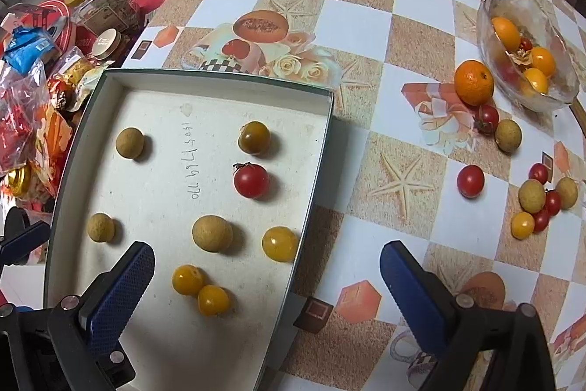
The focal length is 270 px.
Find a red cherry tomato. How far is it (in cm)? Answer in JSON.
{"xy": [249, 177], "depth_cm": 17.1}
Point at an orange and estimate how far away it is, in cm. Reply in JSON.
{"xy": [474, 84], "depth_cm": 15.2}
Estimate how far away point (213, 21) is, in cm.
24.0
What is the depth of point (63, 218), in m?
0.194
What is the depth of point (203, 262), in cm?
18.3
